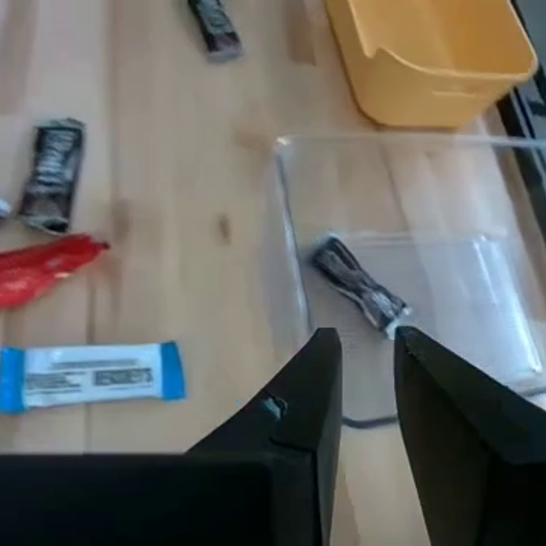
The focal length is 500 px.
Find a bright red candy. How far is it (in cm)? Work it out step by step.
Pixel: (11, 278)
Edges: (23, 250), (36, 298)
Size in pixels = √((36 − 23)² + (298 − 250)²) = 50 px
Real size ≈ 2.8 cm
Distance = focal length × real size / size in pixels = 500 × 2.8 / 50 = 28.0 cm
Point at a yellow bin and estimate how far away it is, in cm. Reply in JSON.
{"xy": [436, 53], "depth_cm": 48.4}
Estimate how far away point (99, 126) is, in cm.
34.4
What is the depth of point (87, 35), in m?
0.371
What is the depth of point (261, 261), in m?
0.340
